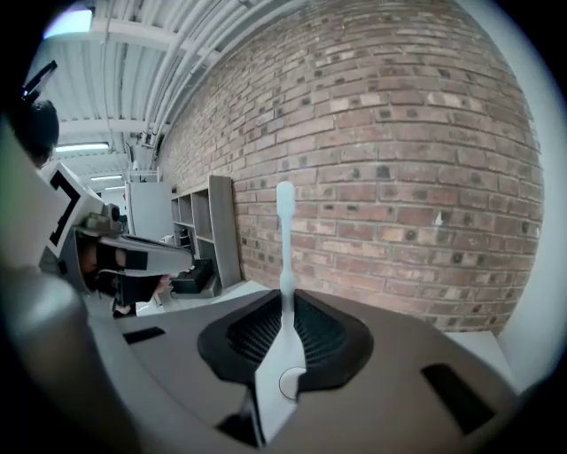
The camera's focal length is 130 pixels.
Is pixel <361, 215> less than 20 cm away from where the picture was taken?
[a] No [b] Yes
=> a
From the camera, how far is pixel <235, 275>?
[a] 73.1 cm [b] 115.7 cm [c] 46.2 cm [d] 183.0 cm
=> a
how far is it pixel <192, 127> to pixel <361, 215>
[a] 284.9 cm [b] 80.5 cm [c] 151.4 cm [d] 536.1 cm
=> c
